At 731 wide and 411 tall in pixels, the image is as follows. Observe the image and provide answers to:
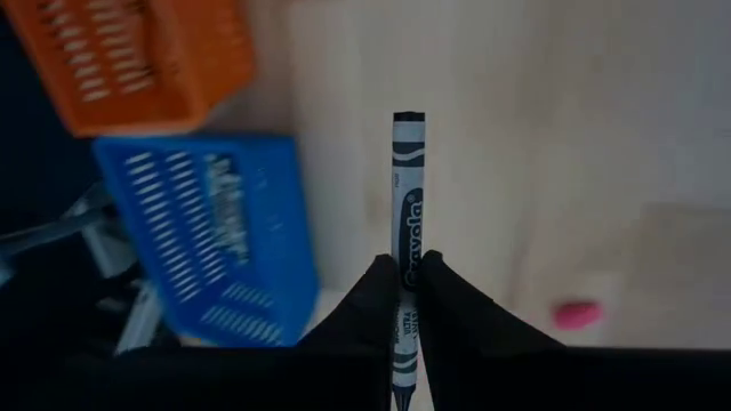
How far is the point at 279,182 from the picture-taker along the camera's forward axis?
0.685 feet

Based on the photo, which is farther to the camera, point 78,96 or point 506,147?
point 78,96

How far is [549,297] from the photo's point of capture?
0.204 m

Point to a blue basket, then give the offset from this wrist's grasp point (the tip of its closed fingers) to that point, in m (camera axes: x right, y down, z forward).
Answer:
[206, 228], offset (-0.135, -0.002, 0.178)

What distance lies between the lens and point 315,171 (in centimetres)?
23.3

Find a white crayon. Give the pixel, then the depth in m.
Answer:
(408, 195), 0.096 m

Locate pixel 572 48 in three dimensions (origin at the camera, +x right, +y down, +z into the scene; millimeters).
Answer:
(84, -65, 151)

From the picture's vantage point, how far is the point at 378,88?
0.192m

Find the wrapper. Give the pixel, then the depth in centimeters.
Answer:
(408, 272), 9.9 centimeters

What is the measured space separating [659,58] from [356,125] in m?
0.135

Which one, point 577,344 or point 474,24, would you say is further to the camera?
point 577,344

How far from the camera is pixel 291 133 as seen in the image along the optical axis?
0.227 meters

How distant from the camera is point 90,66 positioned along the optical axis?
0.221 metres

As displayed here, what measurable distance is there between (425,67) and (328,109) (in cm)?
6.0

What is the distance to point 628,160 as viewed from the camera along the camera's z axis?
160mm

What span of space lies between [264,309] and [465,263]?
15.6 cm

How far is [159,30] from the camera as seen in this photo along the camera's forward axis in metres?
0.227

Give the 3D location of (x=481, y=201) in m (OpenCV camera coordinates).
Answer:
(0.060, -0.003, 0.196)

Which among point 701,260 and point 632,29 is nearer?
point 632,29

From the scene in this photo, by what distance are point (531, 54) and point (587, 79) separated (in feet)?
0.082
